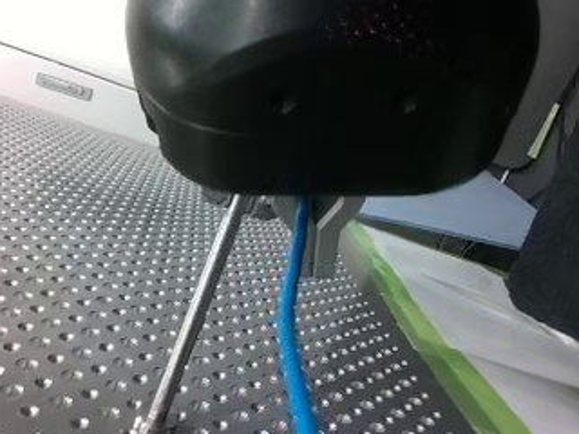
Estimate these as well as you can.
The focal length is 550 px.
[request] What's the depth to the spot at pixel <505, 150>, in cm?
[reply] around 136.5 centimeters
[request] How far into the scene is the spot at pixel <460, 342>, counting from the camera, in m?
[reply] around 0.490 meters
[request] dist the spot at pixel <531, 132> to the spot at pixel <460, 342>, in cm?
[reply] around 97.1 centimeters
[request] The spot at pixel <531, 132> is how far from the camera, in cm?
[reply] around 131.4 centimeters
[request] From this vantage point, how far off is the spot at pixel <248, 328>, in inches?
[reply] around 14.0 inches
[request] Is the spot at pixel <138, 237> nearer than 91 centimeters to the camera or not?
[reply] yes
